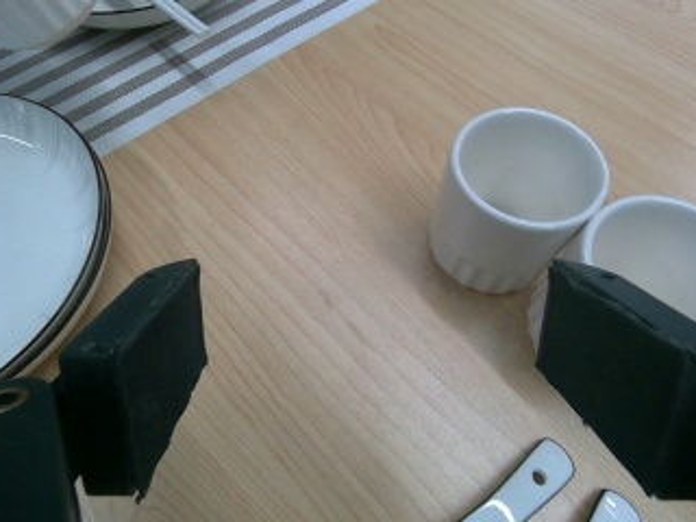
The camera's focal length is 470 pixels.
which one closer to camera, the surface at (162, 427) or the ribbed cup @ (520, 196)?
surface at (162, 427)
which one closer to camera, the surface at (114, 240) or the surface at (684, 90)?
surface at (114, 240)
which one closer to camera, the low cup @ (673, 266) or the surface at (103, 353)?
surface at (103, 353)
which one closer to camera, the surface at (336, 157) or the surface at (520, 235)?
surface at (520, 235)
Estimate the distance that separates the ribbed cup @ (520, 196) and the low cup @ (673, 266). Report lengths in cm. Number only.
7
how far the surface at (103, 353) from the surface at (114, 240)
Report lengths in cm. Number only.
21
